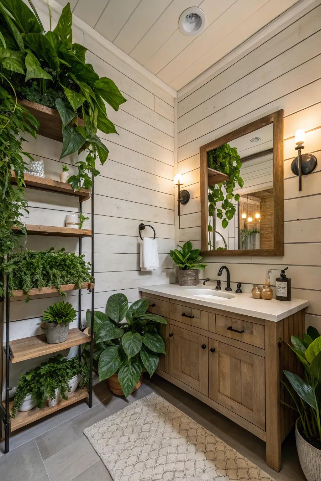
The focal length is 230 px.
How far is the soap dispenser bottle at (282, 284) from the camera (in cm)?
158.0
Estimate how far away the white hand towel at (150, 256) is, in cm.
219.5
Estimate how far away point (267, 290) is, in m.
1.650
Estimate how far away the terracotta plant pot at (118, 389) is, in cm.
180.8
